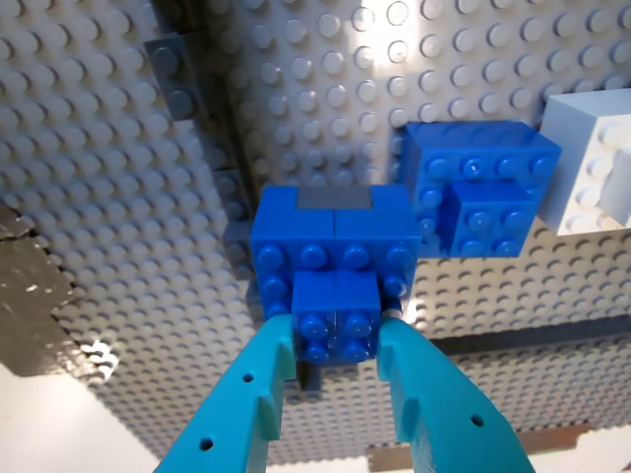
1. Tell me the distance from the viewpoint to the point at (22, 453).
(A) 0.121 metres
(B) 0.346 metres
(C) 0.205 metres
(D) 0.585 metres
C
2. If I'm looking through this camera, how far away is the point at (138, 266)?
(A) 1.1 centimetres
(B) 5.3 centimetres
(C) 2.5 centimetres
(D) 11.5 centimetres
D
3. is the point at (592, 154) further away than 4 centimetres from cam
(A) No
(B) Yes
B
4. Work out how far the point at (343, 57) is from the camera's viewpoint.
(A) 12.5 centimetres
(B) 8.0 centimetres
B
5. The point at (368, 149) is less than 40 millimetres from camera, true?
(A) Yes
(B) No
B
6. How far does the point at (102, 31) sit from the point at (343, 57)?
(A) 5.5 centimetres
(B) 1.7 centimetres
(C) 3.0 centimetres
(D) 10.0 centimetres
A
